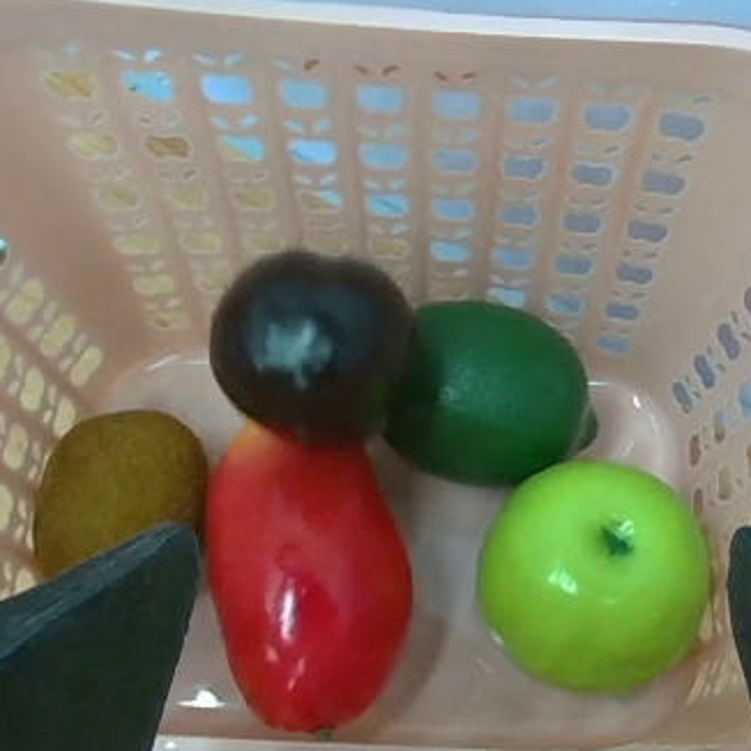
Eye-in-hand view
The lateral move that lines the hand up with the green apple at 593,572 is 4 cm right.
The lateral move that lines the hand up with the red fruit at 305,577 is 5 cm left.
Moving straight along its axis, the tool tip reaches the level of the red fruit at 305,577 after 6 cm.
The approach-axis offset between the TCP and the green apple at 593,572 is 7 cm.
